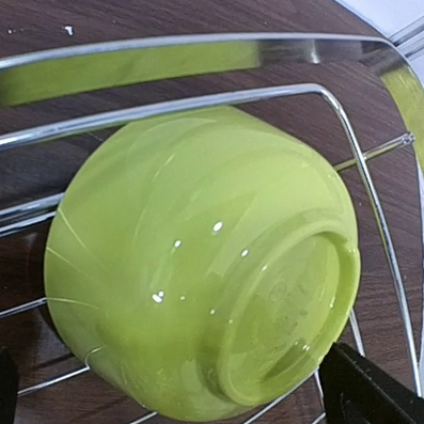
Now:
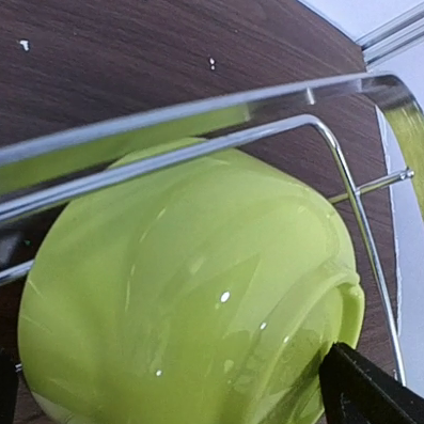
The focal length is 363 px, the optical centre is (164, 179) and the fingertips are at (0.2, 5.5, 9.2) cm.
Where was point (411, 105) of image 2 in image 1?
[406, 69]
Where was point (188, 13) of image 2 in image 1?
[219, 5]
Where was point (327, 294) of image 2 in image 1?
[313, 237]
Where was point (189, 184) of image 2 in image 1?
[201, 131]
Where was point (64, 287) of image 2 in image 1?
[86, 216]
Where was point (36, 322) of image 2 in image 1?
[59, 254]
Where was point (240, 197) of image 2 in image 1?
[244, 143]
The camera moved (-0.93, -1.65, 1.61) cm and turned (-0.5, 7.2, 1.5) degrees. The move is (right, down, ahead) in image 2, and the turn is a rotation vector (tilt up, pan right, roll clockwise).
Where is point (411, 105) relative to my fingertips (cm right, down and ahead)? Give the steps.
Match in image 1: (406, 69)
Lens distortion: noticeable, but triangulation still works here
Corrected for the turn = (406, 69) rotated by (0.5, -7.2, -1.5) degrees = (343, 68)
Shift in x = 343 - 411 = -68 px
Pixels from centre = 343 - 164 = 179 px
Depth = (focal length * move right - pixels from centre * move ahead) / shift = (363 * (-0.93) - 179 * 1.61) / (-68) = (-337.59 - 288.19) / (-68) = -625.78 / (-68) = 9.2 cm
Right of the camera ≈ 7.6 cm
Down from the camera ≈ -2.3 cm
Offset = (right, down, depth) - fingertips = (7.6, -2.3, 9.2) - (0.2, 5.5, 9.2) = (7.4, -7.8, 0.0) cm
If I closed now, would that point be between the fingertips? no
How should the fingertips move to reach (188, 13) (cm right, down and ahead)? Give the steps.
Match in image 1: (219, 5)
Lens distortion: too large to triangulate
Estimated depth ≈ 21.7 cm
Right of the camera ≈ 1.6 cm
Down from the camera ≈ -10.7 cm
Offset = (right, down, depth) - fingertips = (1.6, -10.7, 21.7) - (0.2, 5.5, 9.2) = (1.4, -16.2, 12.5) cm
If I closed now, would that point be between the fingertips? no
